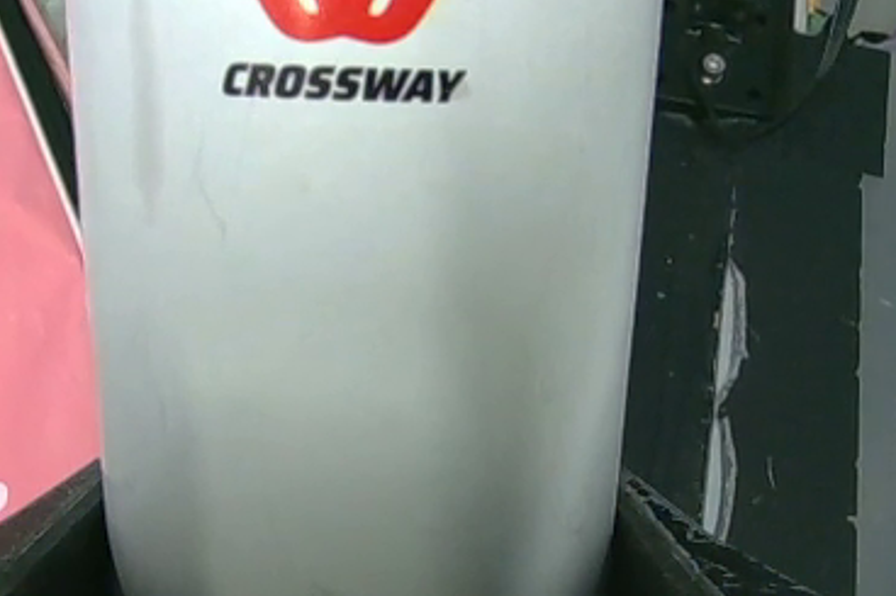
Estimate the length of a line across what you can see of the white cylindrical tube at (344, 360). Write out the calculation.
Real size ≈ 5.6 cm
Endpoints: (101, 360), (626, 360)
Apparent size = 626 − 101 = 525 px
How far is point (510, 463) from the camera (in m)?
0.094
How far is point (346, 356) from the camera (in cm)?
8.7
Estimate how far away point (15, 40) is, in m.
0.386
